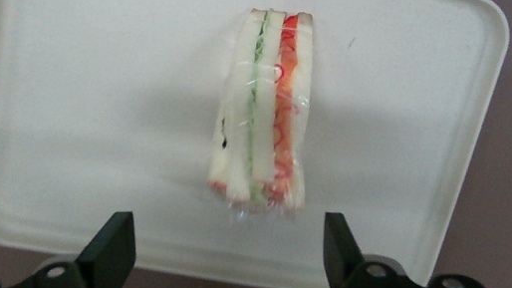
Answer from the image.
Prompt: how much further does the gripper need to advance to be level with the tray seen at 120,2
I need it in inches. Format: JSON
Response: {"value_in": 5.3}

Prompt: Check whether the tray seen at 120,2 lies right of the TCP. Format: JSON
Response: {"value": false}

